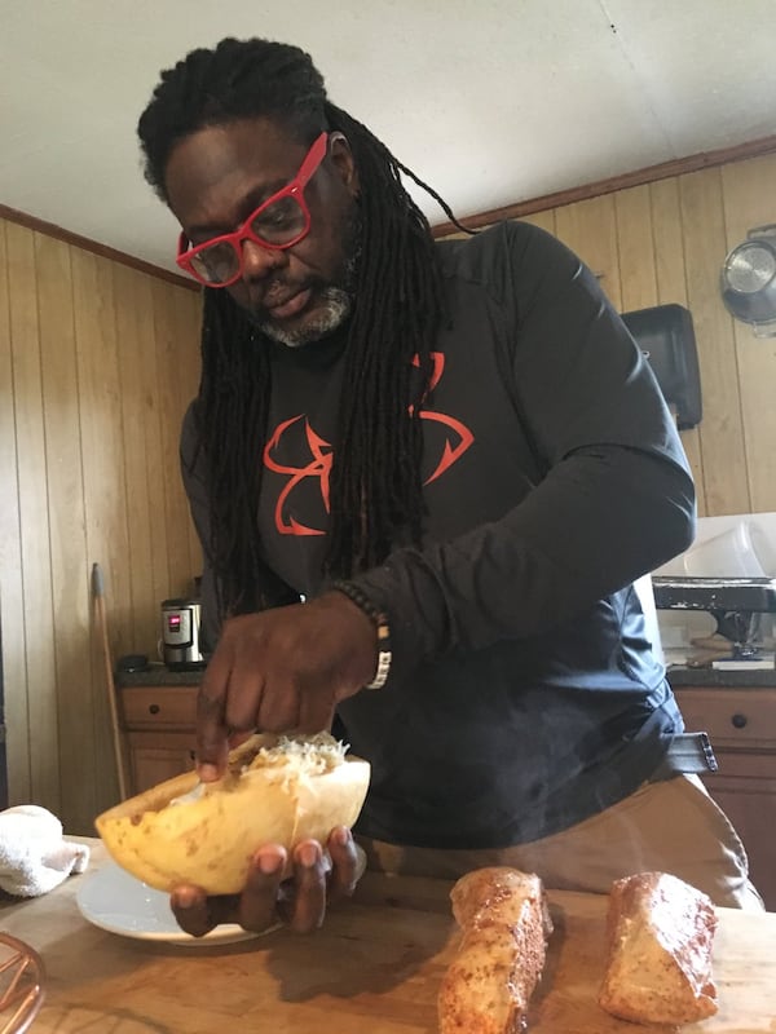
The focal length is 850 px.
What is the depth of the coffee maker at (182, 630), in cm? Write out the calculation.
Endpoints: (179, 599), (183, 670)
Physical size ≈ 21.7 cm
Size in the image = √((183 - 179)² + (670 - 599)²) = 71 px
Distance = focal length · physical size / size in the image = 850 · 21.7 / 71 = 259.8 cm
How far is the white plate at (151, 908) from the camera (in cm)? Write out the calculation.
Endpoints: (89, 870), (237, 943)
Physical size ≈ 15.9 cm
Size in the image = √((237 - 89)² + (943 - 870)²) = 165 px
Distance = focal length · physical size / size in the image = 850 · 15.9 / 165 = 81.9 cm
